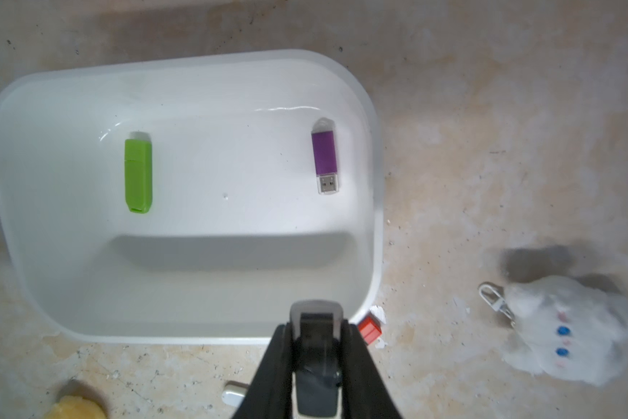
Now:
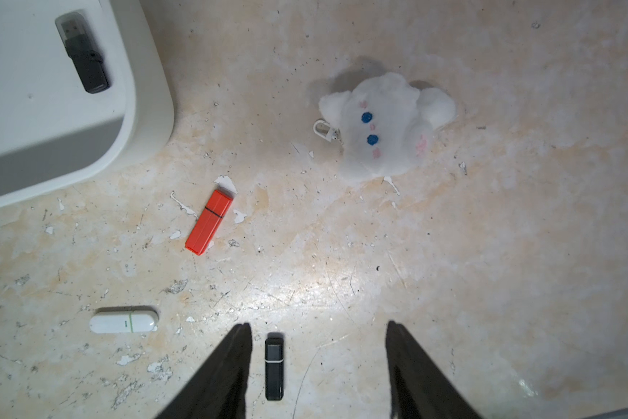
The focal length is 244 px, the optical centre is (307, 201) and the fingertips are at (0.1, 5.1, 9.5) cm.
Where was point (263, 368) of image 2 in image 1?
out of view
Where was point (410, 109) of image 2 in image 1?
[612, 339]
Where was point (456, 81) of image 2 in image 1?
out of view
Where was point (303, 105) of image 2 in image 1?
[475, 265]
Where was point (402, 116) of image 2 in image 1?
[604, 346]
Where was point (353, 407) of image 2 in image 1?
out of view
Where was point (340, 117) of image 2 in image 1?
[531, 315]
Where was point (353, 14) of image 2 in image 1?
[555, 197]
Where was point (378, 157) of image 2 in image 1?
[561, 367]
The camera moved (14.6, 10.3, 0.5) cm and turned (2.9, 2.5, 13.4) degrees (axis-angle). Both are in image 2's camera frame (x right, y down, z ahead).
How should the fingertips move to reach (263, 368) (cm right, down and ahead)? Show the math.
Same point in image 1: out of view, so can't triangulate
Depth by eye ≈ 23.6 cm
Right of the camera ≈ -4.3 cm
Down from the camera ≈ 15.1 cm
From the fingertips = (right, down, depth) - fingertips = (-4.3, 15.1, 23.6) - (0.1, 5.1, 9.5) = (-4.4, 10.0, 14.1) cm
Between the fingers? no
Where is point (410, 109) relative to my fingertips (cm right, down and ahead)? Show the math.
Same point in image 1: (612, 339)
Lens distortion: small
Without the rotation = (612, 339) rotated by (-2.9, -2.5, -13.4) degrees = (616, 276)
Disparity in x = 616 - 410 = 206 px
Pixels from centre = 616 - 307 = 309 px
Depth = (focal length × move right - pixels from centre × move ahead) / disparity = (244 × 14.6 - 309 × 0.5) / 206 = (3562.4 - 154.5) / 206 = 3407.9 / 206 = 16.5 cm
Right of the camera ≈ 7.0 cm
Down from the camera ≈ -5.9 cm
From the fingertips = (right, down, depth) - fingertips = (7.0, -5.9, 16.5) - (0.1, 5.1, 9.5) = (6.9, -11.0, 7.0) cm
Between the fingers? no
